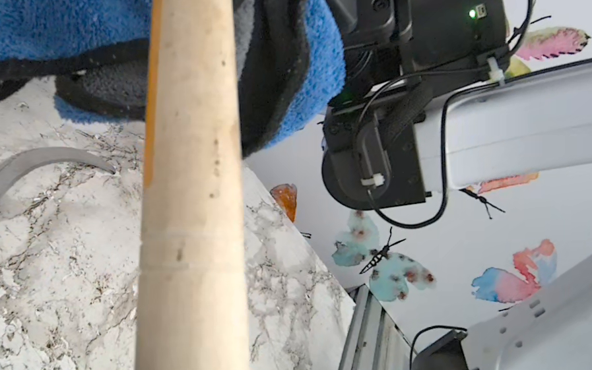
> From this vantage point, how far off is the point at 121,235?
37.3 cm
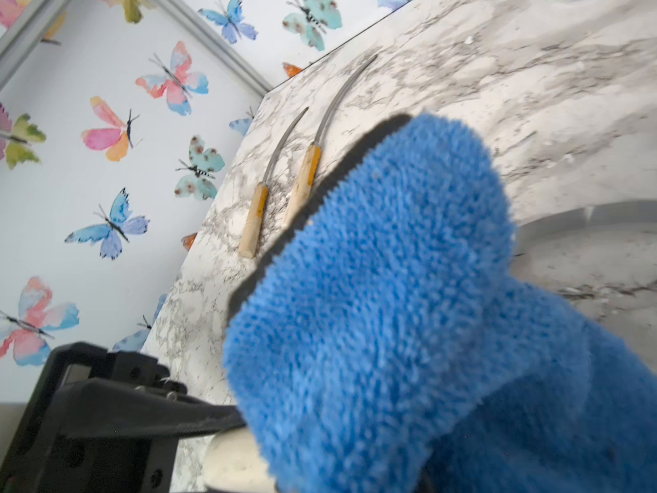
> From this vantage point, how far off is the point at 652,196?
15.6 cm
